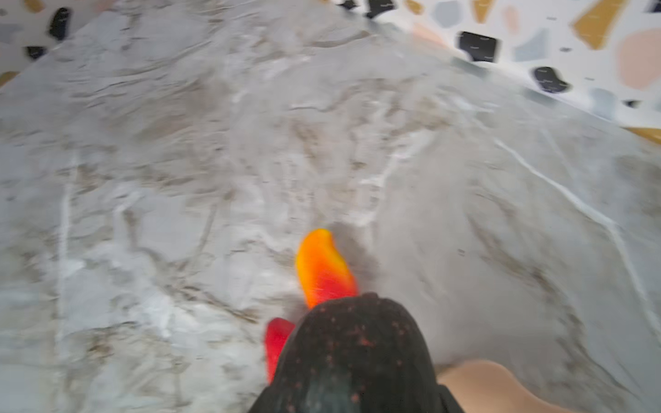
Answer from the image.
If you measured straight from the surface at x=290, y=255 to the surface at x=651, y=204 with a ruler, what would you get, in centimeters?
approx. 37.9 cm
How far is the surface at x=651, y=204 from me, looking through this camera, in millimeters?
approx. 298 mm
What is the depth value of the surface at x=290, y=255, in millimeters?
approx. 303 mm
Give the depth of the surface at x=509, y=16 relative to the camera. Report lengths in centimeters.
approx. 36.3 cm
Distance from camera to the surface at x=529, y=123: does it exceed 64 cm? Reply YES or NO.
NO
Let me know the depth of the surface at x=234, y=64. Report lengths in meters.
approx. 0.420 m
